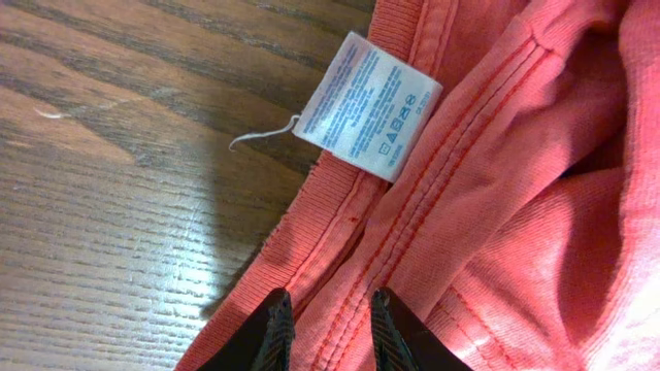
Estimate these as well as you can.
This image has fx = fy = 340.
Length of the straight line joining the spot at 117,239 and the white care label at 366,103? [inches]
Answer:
3.5 in.
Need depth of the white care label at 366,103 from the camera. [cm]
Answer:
10.3 cm.
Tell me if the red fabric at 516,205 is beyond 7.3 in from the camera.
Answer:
No.
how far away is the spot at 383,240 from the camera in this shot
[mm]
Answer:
104 mm.
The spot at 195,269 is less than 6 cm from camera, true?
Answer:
No.
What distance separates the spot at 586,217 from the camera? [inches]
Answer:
3.8 in.
